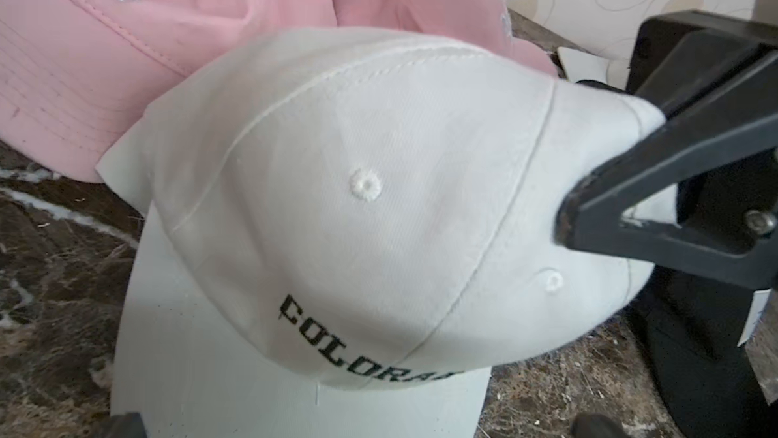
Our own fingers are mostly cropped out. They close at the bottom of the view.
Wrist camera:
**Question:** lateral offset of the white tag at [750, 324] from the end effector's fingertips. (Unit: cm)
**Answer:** right 33.9

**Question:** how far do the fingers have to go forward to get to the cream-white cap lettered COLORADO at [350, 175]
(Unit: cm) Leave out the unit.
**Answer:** 3.7

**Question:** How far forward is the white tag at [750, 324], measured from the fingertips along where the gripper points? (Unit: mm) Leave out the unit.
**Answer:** 223

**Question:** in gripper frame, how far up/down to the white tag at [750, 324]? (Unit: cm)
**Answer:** down 18.2

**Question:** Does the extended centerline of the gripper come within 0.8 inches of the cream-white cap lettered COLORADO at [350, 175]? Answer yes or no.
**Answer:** No.

